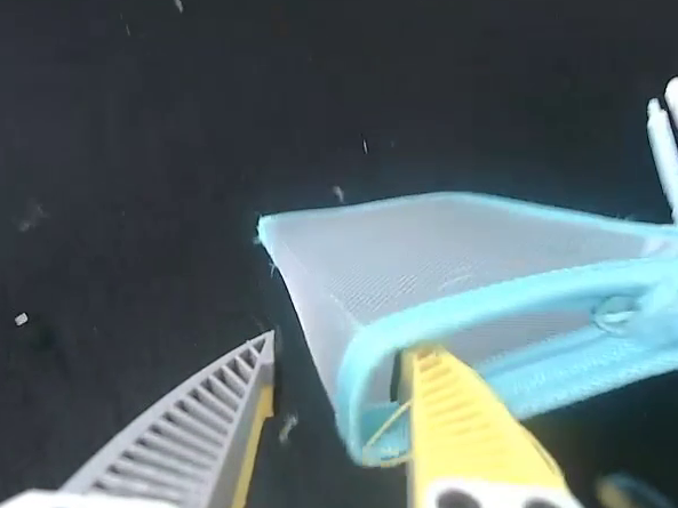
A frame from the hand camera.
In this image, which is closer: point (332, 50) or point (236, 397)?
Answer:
point (236, 397)
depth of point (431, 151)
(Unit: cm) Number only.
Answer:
34.3
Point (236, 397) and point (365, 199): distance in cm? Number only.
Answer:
24.7
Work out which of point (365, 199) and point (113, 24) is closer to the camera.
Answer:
point (365, 199)
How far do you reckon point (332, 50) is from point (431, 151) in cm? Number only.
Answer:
10.5
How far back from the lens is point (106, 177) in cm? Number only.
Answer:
35.8
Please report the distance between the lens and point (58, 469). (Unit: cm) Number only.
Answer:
31.2
